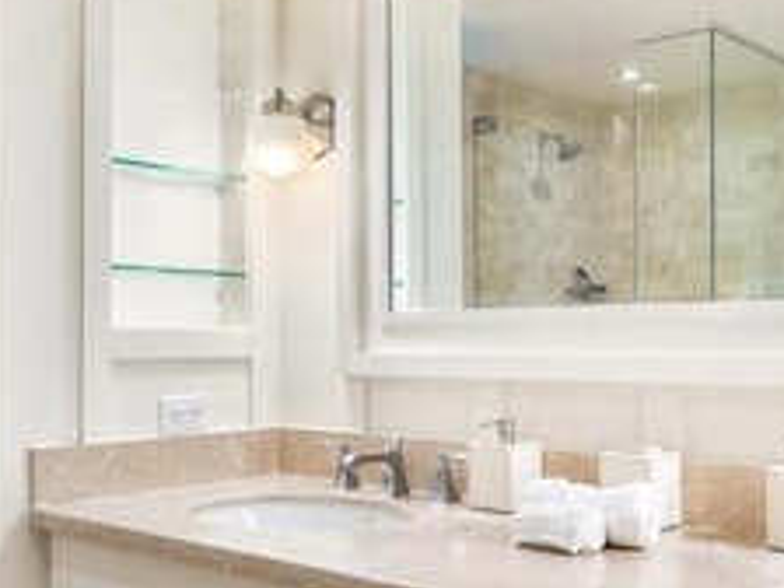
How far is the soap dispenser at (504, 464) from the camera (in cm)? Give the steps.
Opposite edges: (503, 415), (503, 514)
Real span ≈ 17.3 cm
Apparent span = 514 − 415 = 99 px
Focal length ≈ 1020 px
Depth = focal length × real span ÷ apparent span = 1020 × 17.3 ÷ 99 = 178.2 cm
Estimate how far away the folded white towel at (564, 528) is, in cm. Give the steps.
Opposite edges: (510, 528), (606, 530)
Real span ≈ 13.7 cm
Apparent span = √((606 − 510)² + (530 − 528)²) = 96 px
Depth = focal length × real span ÷ apparent span = 1020 × 13.7 ÷ 96 = 145.6 cm
